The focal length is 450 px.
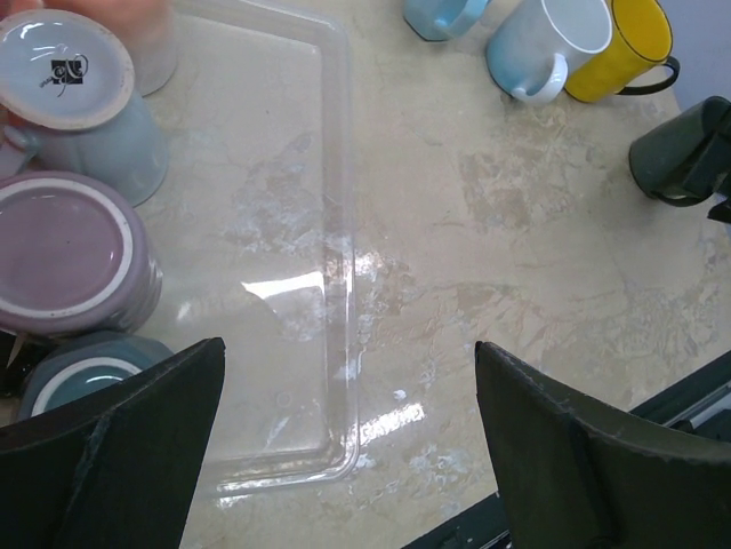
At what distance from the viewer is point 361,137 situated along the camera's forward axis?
39.5 cm

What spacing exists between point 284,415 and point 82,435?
259mm

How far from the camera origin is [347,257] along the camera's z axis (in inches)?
14.44

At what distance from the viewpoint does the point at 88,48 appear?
0.23 m

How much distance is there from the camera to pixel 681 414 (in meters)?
0.48

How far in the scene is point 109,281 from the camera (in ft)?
0.72

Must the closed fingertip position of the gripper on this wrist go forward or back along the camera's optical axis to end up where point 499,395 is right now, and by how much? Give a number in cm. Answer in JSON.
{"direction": "back", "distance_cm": 2.8}

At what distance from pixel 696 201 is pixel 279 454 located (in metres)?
0.51

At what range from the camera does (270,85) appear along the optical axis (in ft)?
1.22

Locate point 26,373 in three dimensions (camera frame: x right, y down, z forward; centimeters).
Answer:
(-17.2, 4.7, 21.9)

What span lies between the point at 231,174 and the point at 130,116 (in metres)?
0.10

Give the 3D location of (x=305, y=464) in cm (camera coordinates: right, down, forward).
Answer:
(-4.9, 13.5, 32.1)

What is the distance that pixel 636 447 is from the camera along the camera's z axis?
2.52 inches

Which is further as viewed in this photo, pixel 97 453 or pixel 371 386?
pixel 371 386

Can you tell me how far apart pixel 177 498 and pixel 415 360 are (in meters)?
0.27

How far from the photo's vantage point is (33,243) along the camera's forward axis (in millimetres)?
212

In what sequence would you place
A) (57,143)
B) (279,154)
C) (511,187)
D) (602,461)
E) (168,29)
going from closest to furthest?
(602,461), (57,143), (168,29), (279,154), (511,187)

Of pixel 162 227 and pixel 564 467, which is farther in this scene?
pixel 162 227

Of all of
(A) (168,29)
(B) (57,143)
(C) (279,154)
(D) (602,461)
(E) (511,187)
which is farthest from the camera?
(E) (511,187)

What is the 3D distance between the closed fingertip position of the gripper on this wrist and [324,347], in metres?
0.20

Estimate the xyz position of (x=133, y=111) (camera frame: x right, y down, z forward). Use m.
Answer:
(-0.136, -0.094, 0.250)

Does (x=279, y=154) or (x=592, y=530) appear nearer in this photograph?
(x=592, y=530)

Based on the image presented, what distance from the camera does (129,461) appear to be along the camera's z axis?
0.293 feet

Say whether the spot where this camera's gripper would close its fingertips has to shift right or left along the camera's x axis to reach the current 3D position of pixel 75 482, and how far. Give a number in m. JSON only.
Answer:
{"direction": "left", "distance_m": 0.041}

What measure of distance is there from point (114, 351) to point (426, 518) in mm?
270

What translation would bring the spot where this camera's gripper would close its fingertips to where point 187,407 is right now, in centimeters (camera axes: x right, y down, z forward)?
(-4.1, 1.0, -3.1)

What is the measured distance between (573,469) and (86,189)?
0.801ft
